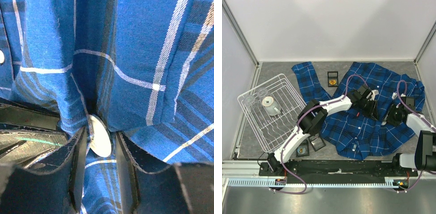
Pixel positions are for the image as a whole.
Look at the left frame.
In the actual world, the garment at [139, 67] is how far from the spot at [127, 14]? I need it in mm. Number only. -> 26
Has the brooch at [100, 137] got more than 310 mm of space between it and the camera? Answer yes or no. -> no
Is it the case that the spot at [7, 149] lies farther from the camera than the garment at [139, 67]? Answer yes or no. -> yes
Does the gap between the lens and the spot at [38, 45] exceed 200 mm? Answer yes or no. -> no
How far is the spot at [159, 37] from me, looking through this camera? I need it in mm. Number only. -> 81
the depth at the spot at [127, 14]? I need it in mm. Number only. -> 83
How much distance separates the camera from the spot at [189, 47]? I need it in mm. Number only. -> 81
